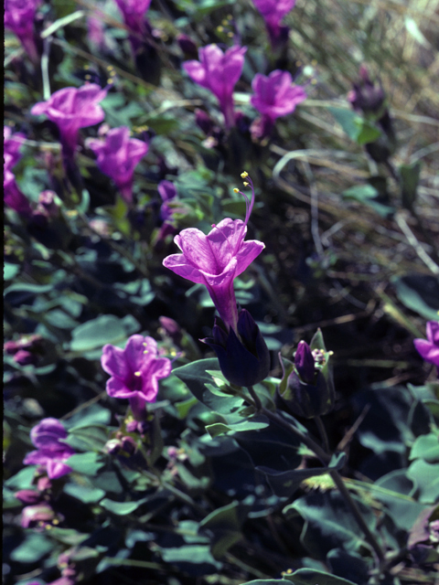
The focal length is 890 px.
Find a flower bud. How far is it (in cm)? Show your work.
Position in the image: (308, 381)
Edge pixels: (304, 417), (318, 331)
Apparent span = √((318 − 304)² + (417 − 331)²) = 87 px
Actual span ≈ 3.3 cm
Distance = focal length × actual span ÷ apparent span = 890 × 3.3 ÷ 87 = 33.8 cm
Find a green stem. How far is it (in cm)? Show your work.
Position in the image: (322, 433)
Edge pixels: (317, 417), (327, 452)
Apparent span = √((327 − 317)² + (452 − 417)²) = 36 px
Actual span ≈ 1.5 cm
Distance = focal length × actual span ÷ apparent span = 890 × 1.5 ÷ 36 = 37.1 cm
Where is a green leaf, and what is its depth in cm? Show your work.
Position in the image: (330, 522)
Edge pixels: (284, 510), (372, 530)
Apparent span = √((372 − 284)² + (530 − 510)²) = 90 px
Actual span ≈ 4.0 cm
Distance = focal length × actual span ÷ apparent span = 890 × 4.0 ÷ 90 = 39.6 cm
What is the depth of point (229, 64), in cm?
44.1
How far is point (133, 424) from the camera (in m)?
0.387
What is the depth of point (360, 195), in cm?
51.8
